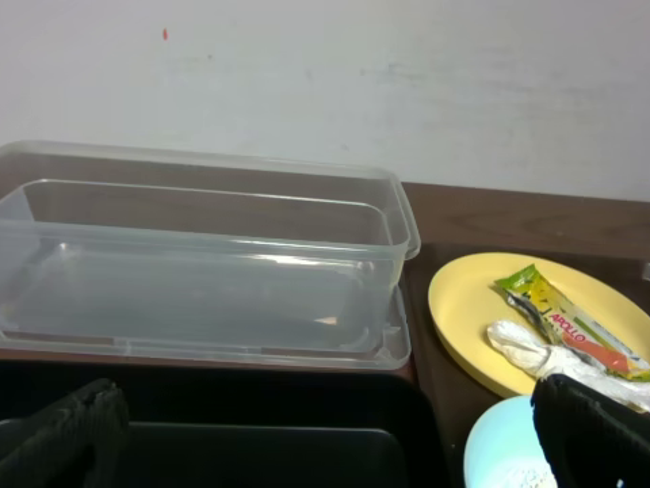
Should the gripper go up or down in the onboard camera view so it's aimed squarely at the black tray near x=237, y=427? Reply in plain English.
Move down in the image.
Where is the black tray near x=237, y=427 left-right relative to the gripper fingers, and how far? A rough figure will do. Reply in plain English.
From here, 54 mm to the left.
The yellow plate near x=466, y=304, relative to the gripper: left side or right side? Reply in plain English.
Right, as far as I can tell.
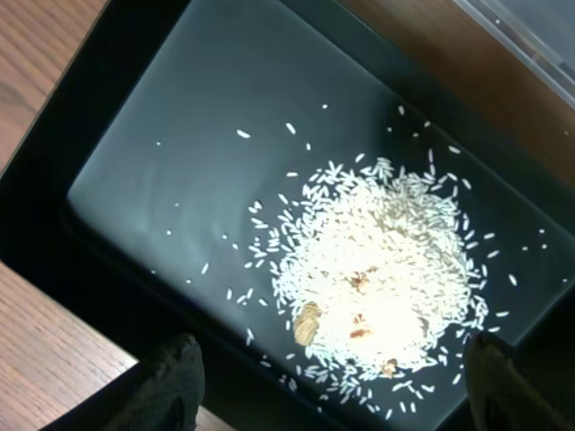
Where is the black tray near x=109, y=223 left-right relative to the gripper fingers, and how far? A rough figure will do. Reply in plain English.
From here, 121 mm to the left.
